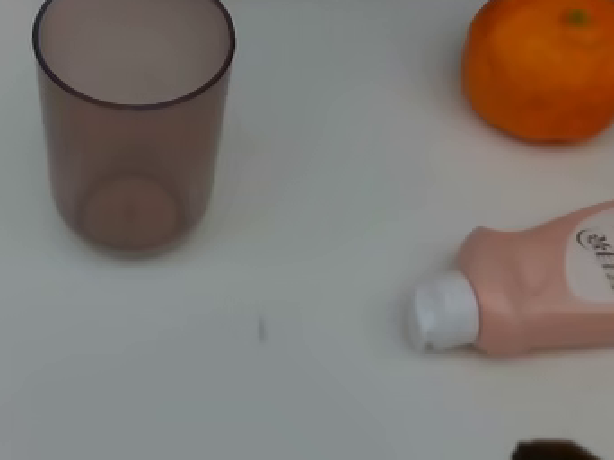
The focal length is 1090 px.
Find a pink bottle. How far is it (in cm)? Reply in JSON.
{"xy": [570, 300], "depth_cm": 39.9}
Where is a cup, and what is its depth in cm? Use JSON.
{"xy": [133, 110], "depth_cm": 35.7}
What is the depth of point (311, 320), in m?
0.43
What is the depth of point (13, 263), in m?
0.44
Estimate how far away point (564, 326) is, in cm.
40.0
